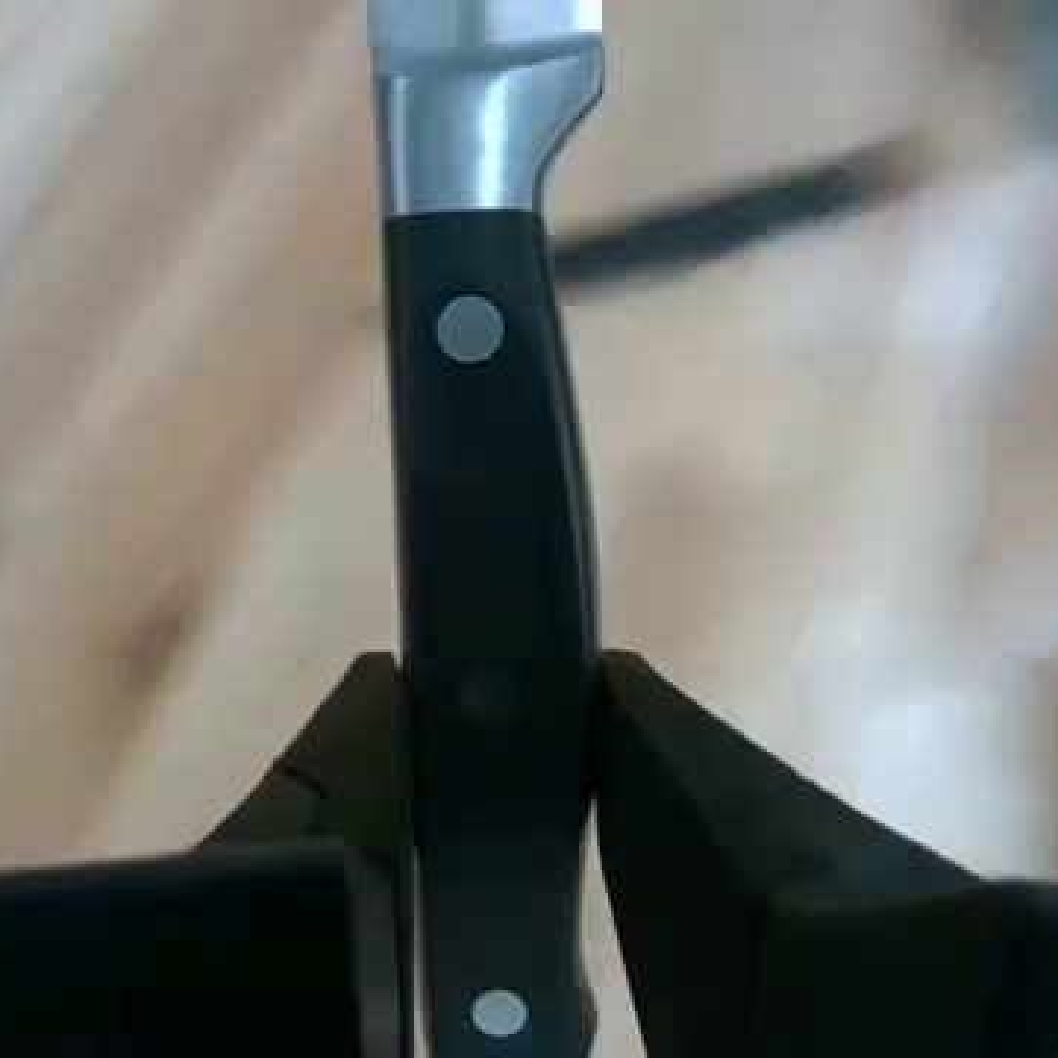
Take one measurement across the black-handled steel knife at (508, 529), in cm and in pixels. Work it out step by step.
True size ≈ 1.8 cm
Endpoints: (398, 529), (592, 529)
Apparent size = 592 - 398 = 194 px
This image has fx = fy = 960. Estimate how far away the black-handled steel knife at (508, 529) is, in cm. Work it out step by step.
Distance = focal length × true size / apparent size = 960 × 1.8 / 194 = 8.9 cm
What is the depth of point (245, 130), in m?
0.232
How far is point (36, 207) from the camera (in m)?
0.208
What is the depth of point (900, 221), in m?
0.335
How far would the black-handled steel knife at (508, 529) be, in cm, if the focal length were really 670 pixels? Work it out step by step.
Distance = focal length × true size / apparent size = 670 × 1.8 / 194 = 6.2 cm
